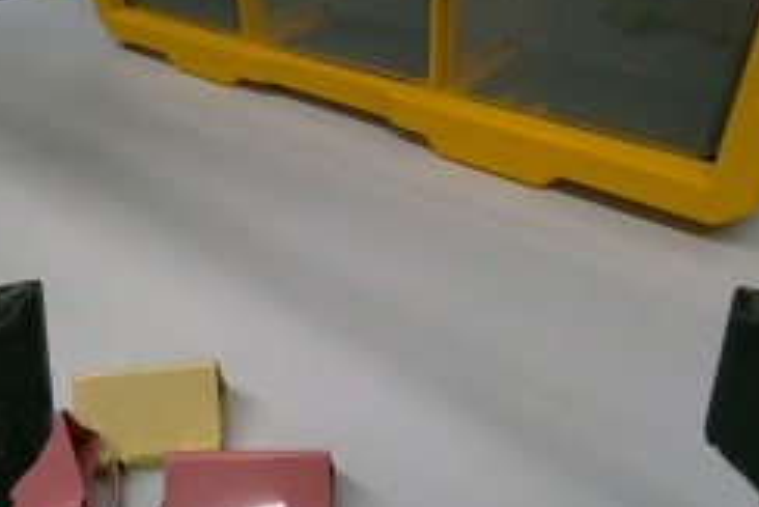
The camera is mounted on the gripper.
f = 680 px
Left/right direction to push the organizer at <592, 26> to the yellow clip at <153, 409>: left.
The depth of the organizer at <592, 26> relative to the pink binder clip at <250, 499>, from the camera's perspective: farther.
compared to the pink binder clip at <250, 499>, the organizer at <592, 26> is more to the right in this shot.
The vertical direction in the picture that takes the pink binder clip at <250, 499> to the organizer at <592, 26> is up.
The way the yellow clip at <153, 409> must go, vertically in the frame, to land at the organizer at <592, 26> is up.
